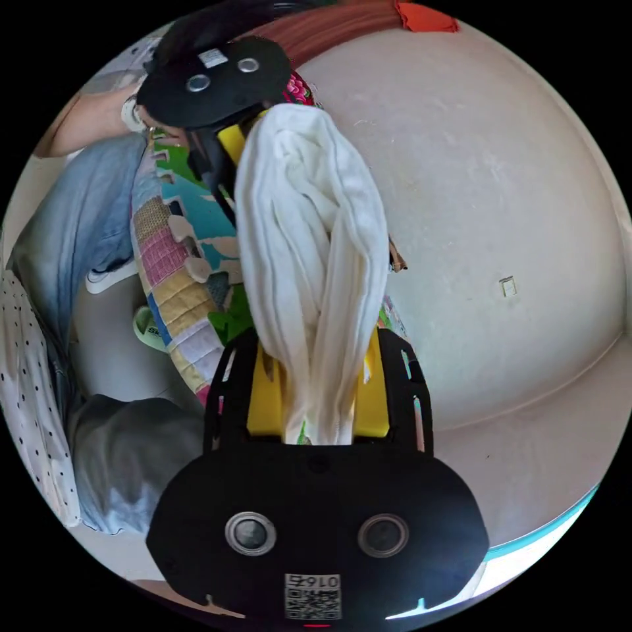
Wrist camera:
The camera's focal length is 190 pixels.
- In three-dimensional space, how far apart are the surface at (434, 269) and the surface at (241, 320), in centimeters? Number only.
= 117.9
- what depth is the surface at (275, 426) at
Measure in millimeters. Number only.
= 60
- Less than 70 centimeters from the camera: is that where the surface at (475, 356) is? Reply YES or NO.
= NO
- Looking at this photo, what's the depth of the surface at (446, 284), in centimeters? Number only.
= 100.9
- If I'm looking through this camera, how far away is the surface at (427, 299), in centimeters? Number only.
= 110.3
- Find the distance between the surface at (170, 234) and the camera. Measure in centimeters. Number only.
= 21.1
